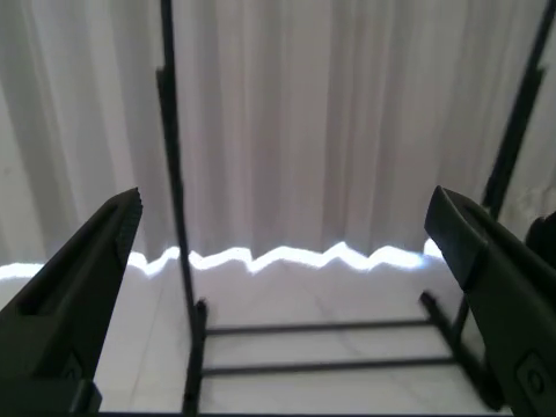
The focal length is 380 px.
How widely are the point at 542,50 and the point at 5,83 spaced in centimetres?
127.8

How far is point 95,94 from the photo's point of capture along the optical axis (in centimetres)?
104.4

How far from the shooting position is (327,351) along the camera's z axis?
1040 mm

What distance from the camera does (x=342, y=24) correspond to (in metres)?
1.054

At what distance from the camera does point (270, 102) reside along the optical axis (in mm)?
1121

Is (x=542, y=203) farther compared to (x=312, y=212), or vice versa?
(x=312, y=212)

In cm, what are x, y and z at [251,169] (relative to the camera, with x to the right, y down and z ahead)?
(-8.5, -12.3, 119.5)

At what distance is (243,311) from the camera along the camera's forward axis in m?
1.161

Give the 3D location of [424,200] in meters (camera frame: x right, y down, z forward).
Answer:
(0.499, -0.026, 1.322)

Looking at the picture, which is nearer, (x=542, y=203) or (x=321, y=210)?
(x=542, y=203)

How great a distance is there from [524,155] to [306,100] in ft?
2.473

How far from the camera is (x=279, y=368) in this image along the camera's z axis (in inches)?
38.56

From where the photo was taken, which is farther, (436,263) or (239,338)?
(436,263)

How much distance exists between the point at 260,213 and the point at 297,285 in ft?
0.889

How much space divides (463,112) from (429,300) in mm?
594

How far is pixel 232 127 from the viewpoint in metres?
1.143

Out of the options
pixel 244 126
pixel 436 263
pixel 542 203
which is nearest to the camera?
pixel 542 203

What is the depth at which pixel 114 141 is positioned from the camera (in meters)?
1.100

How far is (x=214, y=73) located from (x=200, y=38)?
9.9 cm

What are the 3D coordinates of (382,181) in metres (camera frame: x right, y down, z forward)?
(0.340, -0.089, 1.255)

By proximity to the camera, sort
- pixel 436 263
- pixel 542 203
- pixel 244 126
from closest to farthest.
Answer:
pixel 542 203, pixel 244 126, pixel 436 263

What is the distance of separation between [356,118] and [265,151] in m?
0.295

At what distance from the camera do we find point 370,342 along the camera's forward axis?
107.3 centimetres
